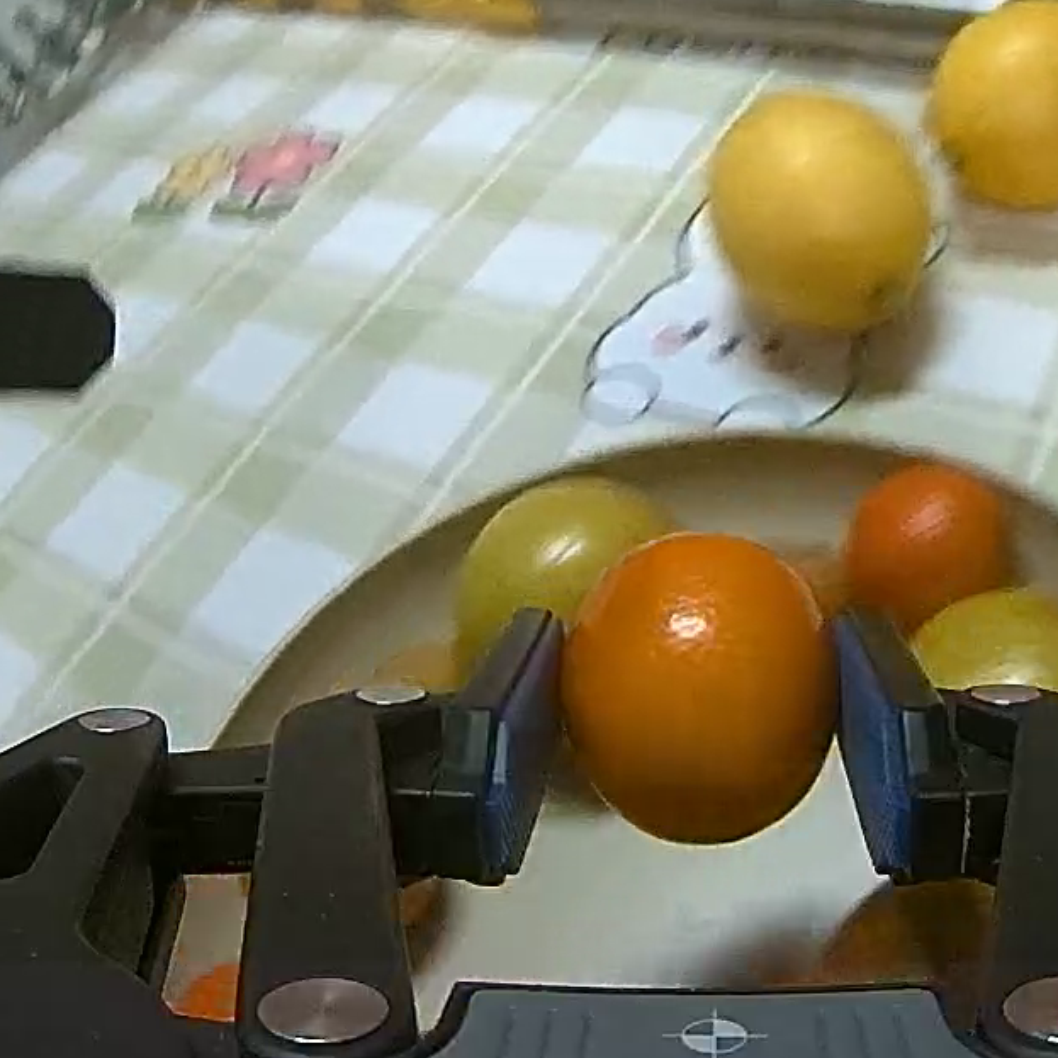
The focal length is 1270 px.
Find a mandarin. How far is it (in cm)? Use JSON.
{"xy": [695, 668], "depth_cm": 12.9}
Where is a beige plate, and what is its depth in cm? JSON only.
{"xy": [610, 906], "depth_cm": 21.5}
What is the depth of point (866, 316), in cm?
29.6
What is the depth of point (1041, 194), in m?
0.32
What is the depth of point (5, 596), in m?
0.31
